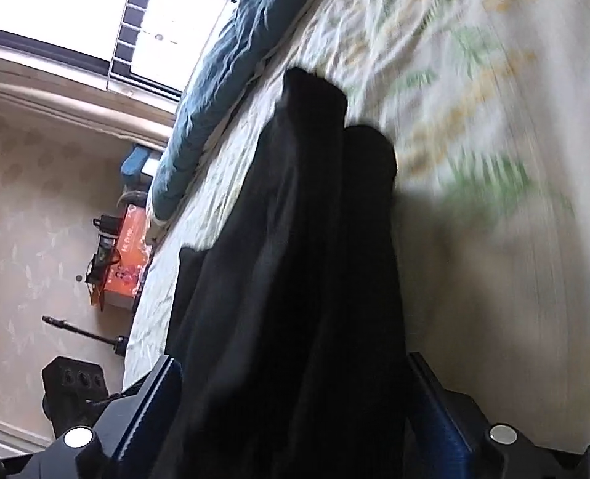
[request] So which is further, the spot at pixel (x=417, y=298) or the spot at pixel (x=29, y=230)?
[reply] spot at pixel (x=29, y=230)
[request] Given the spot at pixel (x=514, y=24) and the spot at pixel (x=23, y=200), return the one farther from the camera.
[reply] spot at pixel (x=23, y=200)
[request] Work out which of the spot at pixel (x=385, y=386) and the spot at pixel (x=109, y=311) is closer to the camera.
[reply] spot at pixel (x=385, y=386)
